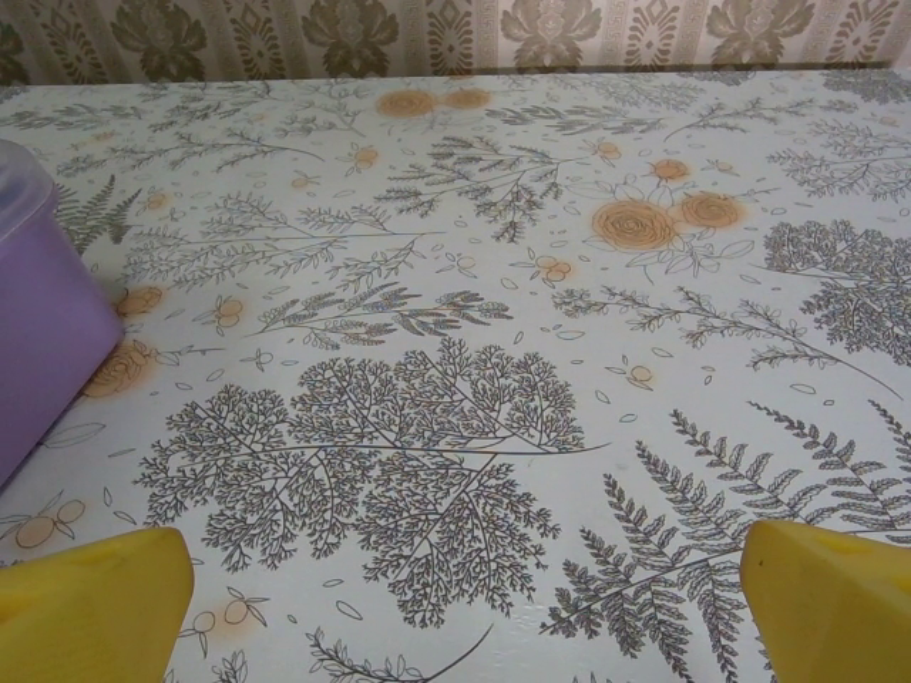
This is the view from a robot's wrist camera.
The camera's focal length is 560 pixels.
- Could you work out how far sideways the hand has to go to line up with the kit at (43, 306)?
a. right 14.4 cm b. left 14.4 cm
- b.
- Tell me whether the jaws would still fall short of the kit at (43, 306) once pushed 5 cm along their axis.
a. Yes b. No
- a.
